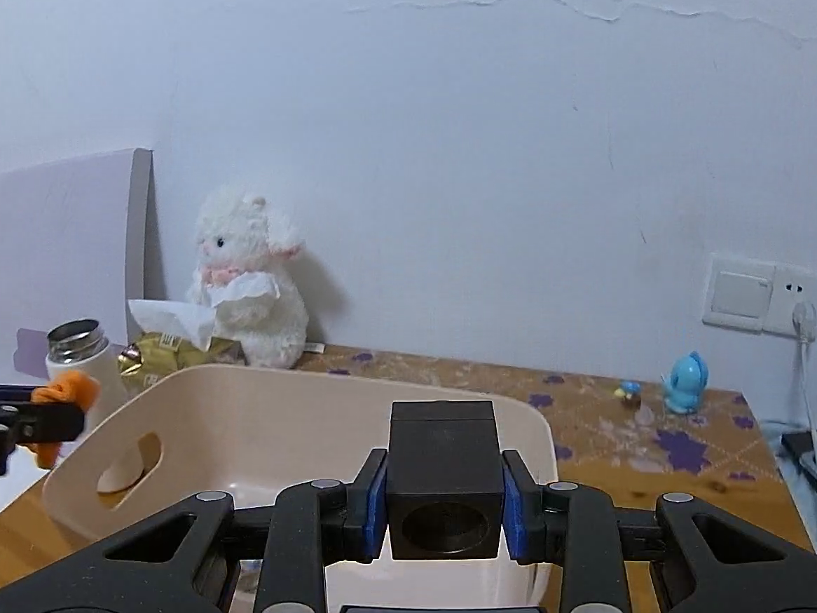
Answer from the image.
Next: overall length of the black block. Give it in mm.
Around 41 mm long.
How wide is the black block from the gripper's point of view (mm)?
That'd be about 27 mm.
Say which is more distant from the camera: the black block or the small figurine @ <688, 377>.
The small figurine is further away.
